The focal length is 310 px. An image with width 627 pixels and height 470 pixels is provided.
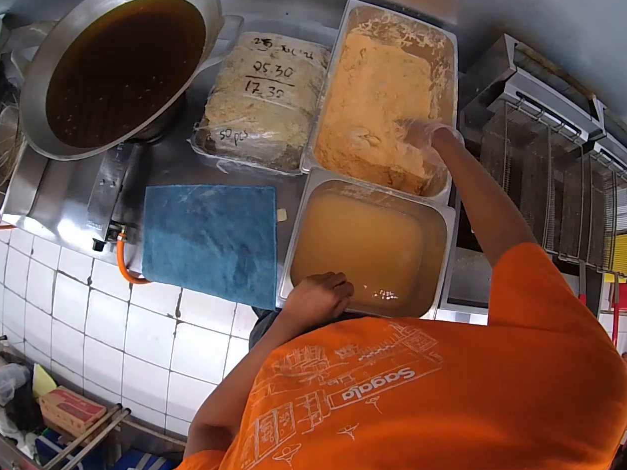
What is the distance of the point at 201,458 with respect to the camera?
31.3 cm

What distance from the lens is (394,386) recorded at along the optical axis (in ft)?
0.852

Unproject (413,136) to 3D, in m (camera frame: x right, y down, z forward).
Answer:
(0.212, -0.209, 0.605)

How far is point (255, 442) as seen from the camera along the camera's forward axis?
0.843 feet

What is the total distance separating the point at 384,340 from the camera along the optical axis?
379mm

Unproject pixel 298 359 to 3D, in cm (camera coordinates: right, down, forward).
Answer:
(-2.2, 17.8, 41.2)

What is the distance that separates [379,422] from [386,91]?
0.802 meters

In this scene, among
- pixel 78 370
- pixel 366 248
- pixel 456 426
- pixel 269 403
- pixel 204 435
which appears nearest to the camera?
pixel 456 426

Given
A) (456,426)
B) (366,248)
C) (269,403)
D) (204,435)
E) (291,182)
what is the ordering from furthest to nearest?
(291,182) > (366,248) > (204,435) > (269,403) > (456,426)

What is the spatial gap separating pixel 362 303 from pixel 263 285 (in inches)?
9.16

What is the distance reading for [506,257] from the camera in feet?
1.155

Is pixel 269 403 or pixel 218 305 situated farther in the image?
pixel 218 305

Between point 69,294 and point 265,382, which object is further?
point 69,294

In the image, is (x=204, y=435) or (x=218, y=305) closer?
(x=204, y=435)

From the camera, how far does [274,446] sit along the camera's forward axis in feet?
0.784

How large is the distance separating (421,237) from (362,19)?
62.4cm

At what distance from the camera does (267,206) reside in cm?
72.3

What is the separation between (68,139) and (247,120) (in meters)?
0.425

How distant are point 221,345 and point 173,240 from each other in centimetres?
99.5

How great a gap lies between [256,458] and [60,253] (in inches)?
76.11

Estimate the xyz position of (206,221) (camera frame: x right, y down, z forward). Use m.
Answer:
(-0.256, -0.030, 0.705)

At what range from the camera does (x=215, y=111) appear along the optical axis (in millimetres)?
659

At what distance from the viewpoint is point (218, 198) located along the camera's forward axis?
71.9 cm
